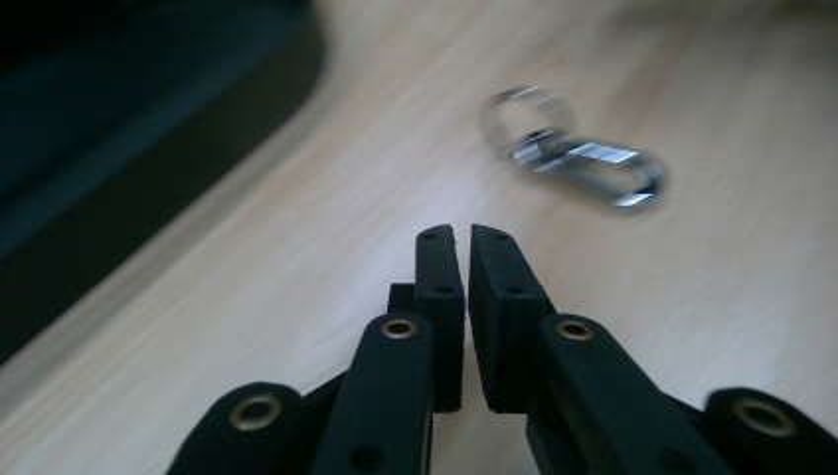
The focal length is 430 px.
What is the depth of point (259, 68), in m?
0.161
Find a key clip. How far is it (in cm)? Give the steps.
Location: (615, 171)
Opposite edges: (490, 100), (651, 201)
Apparent size = √((651 − 490)² + (201 − 100)²) = 190 px
True size ≈ 7.3 cm
Distance from the camera = focal length × true size / apparent size = 430 × 7.3 / 190 = 16.5 cm
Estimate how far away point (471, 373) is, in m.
0.100
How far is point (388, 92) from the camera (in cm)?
18.4
